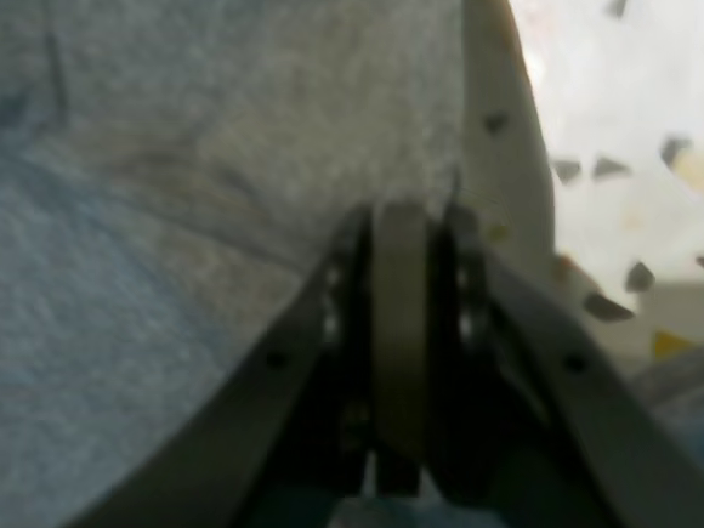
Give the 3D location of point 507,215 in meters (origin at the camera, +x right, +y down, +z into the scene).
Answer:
(0.041, -0.013, 0.173)

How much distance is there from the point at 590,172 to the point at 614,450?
115mm

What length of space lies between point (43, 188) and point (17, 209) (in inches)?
0.48

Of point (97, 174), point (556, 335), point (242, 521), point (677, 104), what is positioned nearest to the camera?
point (242, 521)

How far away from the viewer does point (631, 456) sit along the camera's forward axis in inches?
2.55

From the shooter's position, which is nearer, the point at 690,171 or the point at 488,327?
the point at 488,327

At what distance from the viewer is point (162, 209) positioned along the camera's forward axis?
7.57 inches

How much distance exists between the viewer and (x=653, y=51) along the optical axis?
159mm

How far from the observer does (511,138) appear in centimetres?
17.1

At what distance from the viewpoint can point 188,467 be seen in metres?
0.07

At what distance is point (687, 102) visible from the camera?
157 millimetres

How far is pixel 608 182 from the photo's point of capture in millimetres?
166

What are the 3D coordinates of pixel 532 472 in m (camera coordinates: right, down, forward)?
(0.023, 0.026, 0.080)

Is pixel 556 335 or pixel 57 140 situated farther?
pixel 57 140

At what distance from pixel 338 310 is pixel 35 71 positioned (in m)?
0.15

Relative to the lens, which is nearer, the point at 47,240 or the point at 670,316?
the point at 670,316

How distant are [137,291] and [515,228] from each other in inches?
4.29

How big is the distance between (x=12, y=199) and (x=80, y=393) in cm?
6.2

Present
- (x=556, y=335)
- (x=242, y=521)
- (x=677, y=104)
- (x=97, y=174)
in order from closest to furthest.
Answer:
(x=242, y=521)
(x=556, y=335)
(x=677, y=104)
(x=97, y=174)

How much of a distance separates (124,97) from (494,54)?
10.0 cm

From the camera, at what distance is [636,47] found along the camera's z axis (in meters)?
0.16

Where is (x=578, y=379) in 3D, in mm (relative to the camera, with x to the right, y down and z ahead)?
(27, 14, 77)

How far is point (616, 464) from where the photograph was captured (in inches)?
2.50
